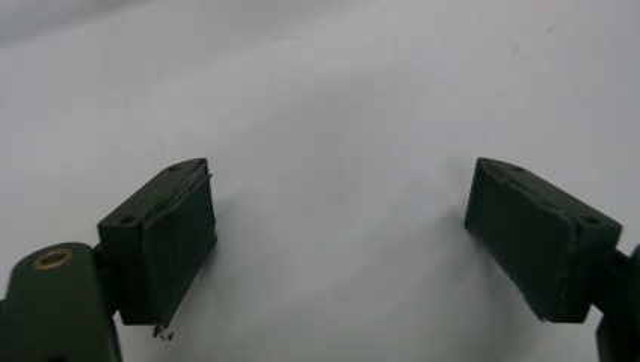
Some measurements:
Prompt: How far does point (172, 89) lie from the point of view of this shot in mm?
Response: about 132mm

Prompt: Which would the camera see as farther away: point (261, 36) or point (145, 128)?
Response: point (261, 36)

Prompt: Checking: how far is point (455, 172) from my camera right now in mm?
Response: about 115mm

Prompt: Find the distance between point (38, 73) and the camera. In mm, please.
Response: about 137mm

